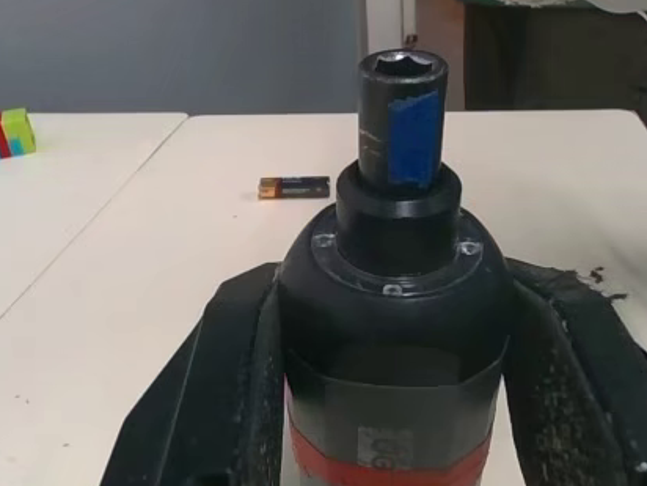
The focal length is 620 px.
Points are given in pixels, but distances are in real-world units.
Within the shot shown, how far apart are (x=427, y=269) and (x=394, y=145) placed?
0.055ft

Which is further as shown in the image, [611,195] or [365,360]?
[611,195]

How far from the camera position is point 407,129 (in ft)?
0.235

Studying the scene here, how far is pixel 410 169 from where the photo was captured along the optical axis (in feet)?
0.243

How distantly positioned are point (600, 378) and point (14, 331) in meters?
0.321

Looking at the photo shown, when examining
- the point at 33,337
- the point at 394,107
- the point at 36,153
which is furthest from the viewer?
the point at 36,153

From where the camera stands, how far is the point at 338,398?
0.085 meters

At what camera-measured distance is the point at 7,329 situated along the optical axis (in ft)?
1.068

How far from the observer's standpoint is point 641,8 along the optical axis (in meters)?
0.227

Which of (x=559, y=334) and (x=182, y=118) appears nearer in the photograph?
(x=559, y=334)

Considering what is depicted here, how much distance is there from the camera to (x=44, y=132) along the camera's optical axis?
578 mm

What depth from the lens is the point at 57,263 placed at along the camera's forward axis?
14.83 inches

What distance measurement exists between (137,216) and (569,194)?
28.7 centimetres

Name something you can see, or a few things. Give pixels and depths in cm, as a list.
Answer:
- small battery [296, 186]: 43.5 cm

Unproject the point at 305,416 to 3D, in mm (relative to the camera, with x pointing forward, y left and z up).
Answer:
(92, 3, -25)

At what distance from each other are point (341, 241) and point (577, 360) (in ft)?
0.105

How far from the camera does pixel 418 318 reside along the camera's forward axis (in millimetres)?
77

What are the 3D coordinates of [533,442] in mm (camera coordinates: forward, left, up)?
(81, -27, -26)
